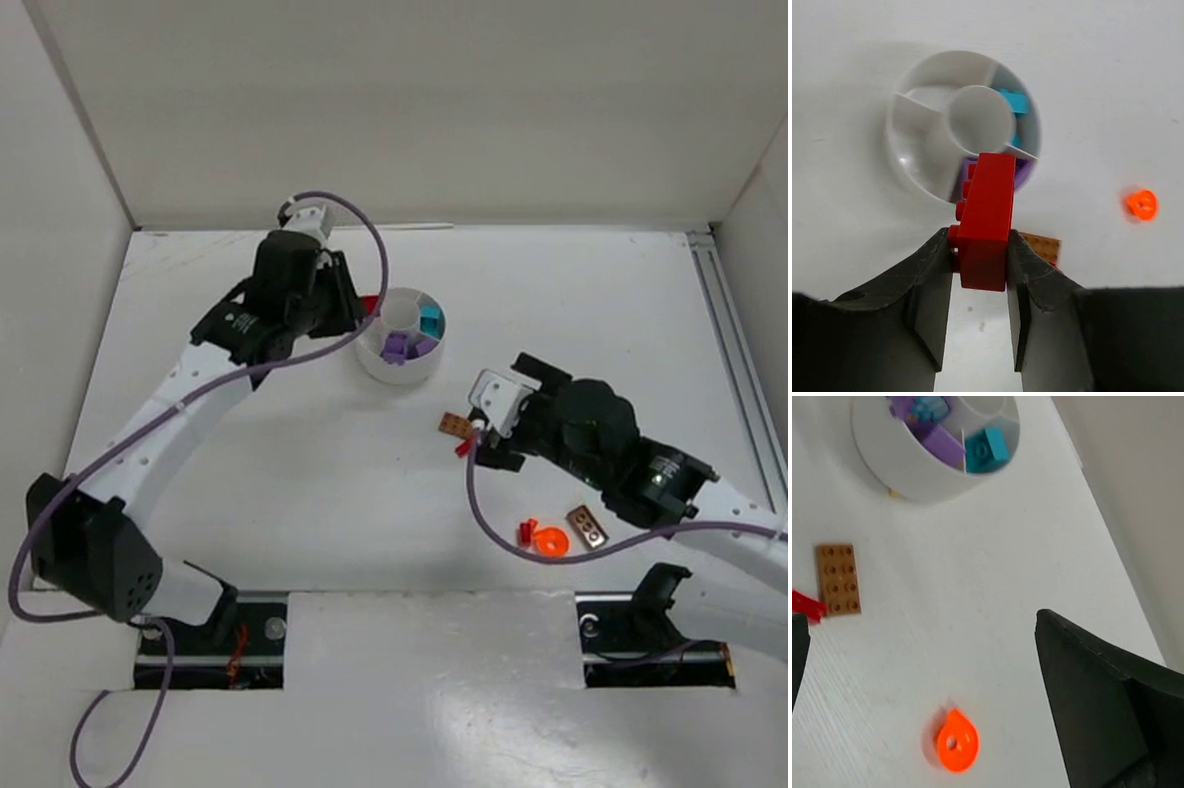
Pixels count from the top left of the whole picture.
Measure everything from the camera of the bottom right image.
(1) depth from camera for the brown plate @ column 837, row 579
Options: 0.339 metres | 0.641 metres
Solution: 0.339 metres
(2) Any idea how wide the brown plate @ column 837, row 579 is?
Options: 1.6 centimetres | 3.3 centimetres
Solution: 3.3 centimetres
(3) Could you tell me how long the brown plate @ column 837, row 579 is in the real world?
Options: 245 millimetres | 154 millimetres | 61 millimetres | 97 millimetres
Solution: 61 millimetres
